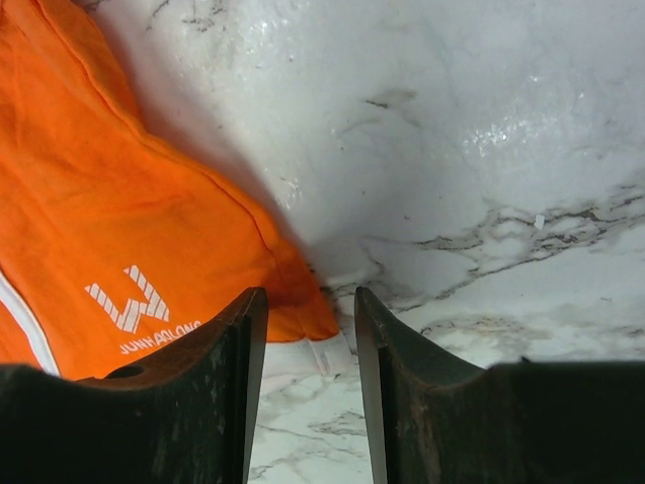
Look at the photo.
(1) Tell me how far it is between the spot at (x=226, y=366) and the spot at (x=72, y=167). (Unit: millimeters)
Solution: 106
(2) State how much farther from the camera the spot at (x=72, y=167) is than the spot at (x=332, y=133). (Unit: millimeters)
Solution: 22
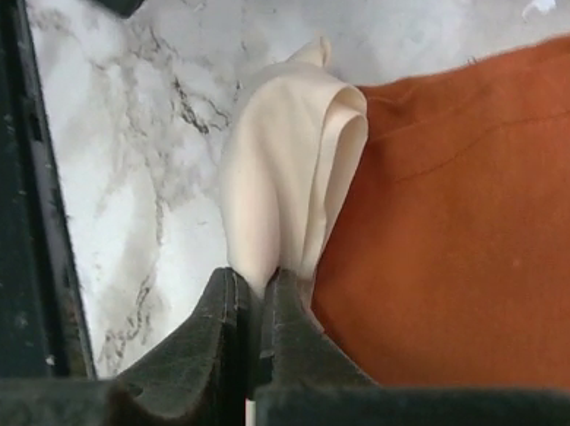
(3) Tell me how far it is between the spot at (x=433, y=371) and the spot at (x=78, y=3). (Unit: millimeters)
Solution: 228
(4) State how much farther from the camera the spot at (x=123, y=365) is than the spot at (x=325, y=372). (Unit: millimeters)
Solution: 108
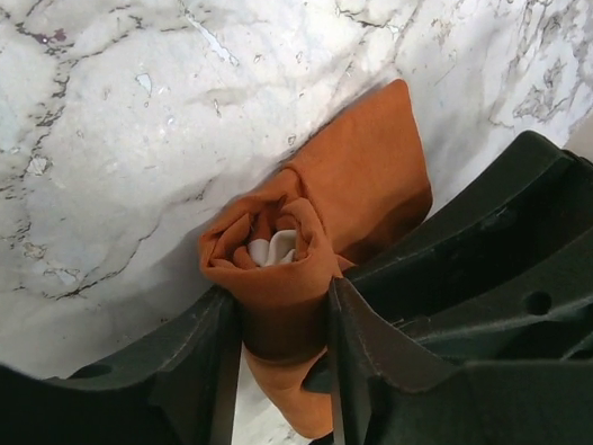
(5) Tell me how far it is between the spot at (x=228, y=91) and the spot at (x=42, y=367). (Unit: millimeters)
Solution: 93
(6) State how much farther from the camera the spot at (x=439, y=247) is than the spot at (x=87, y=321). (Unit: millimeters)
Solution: 46
